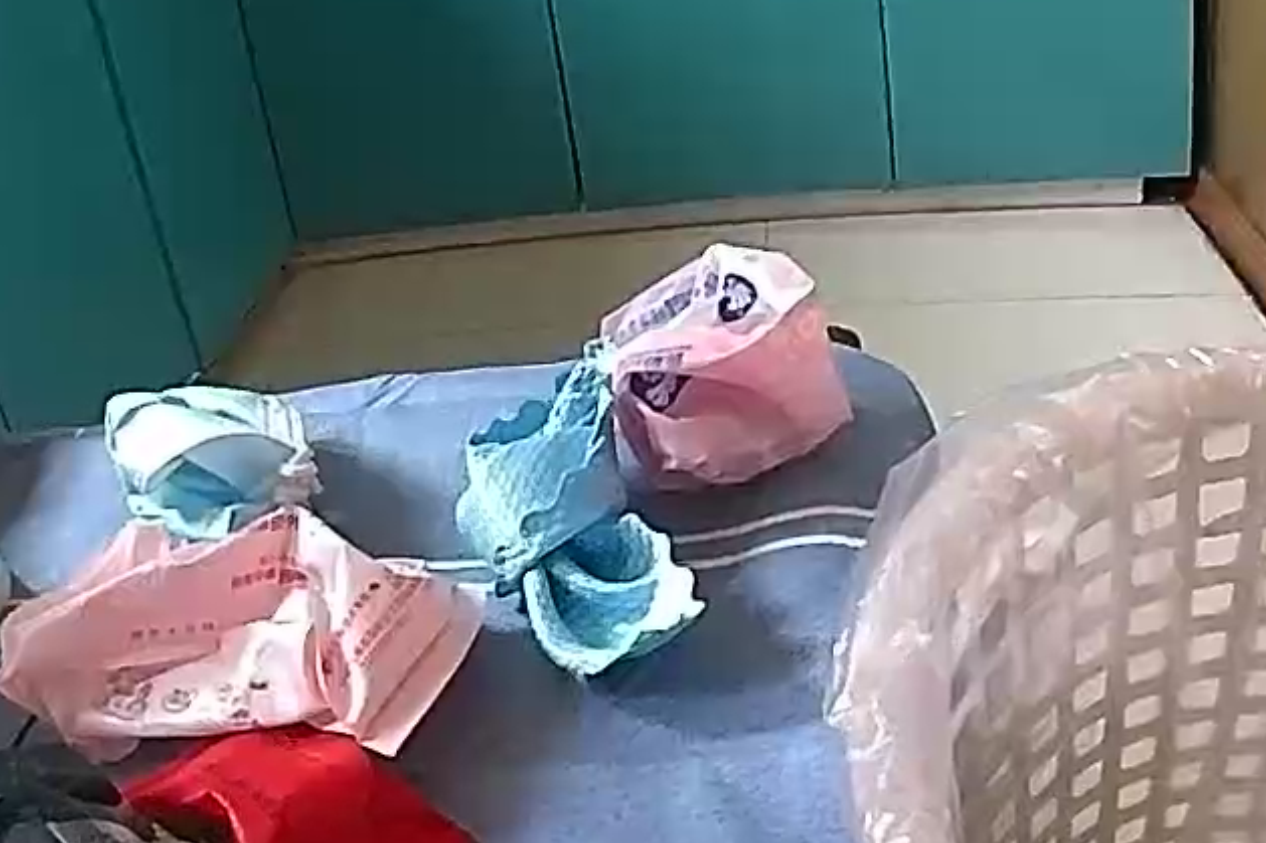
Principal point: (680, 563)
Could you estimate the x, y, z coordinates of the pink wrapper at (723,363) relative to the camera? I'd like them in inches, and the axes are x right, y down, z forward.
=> [0.6, -1.8, 14.3]
